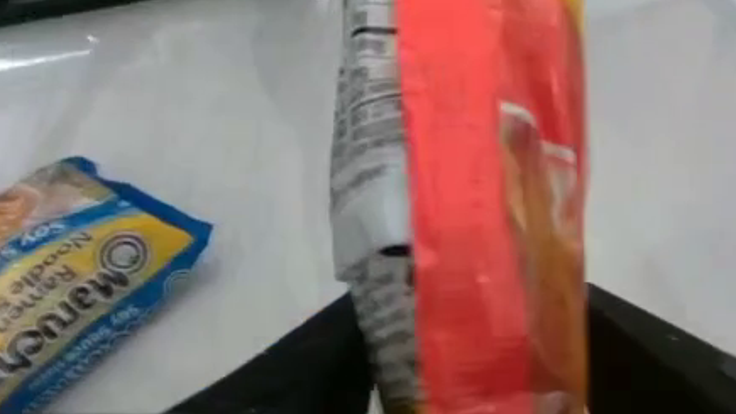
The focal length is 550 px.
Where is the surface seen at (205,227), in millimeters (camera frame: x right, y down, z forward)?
(-82, 10, 289)

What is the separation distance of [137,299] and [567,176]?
24.5 centimetres

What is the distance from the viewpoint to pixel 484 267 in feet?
0.218

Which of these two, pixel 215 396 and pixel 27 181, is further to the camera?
pixel 27 181

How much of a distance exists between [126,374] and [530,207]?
24.9 cm

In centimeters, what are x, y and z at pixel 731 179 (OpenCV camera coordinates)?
(20.1, -1.5, 28.5)

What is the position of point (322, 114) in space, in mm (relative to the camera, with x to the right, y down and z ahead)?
(-29, -61, 367)

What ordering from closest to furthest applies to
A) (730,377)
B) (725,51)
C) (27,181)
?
(730,377)
(27,181)
(725,51)

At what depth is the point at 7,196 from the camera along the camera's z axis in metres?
0.312

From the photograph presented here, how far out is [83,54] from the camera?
455 mm

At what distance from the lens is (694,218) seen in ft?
0.895

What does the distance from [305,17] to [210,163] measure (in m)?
0.163

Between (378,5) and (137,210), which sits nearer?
(378,5)

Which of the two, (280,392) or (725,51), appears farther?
(725,51)

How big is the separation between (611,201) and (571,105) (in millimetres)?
232

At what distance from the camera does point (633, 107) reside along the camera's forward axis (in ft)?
1.084

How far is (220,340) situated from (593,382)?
0.702 ft

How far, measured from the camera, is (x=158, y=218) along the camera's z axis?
0.941ft

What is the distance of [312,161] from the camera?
1.115 feet

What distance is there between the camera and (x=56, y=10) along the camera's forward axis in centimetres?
48.3

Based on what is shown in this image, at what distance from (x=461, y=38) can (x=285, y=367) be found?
4.9cm

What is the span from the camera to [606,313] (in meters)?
0.086

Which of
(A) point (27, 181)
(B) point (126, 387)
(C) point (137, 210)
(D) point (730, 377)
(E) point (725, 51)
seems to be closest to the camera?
(D) point (730, 377)
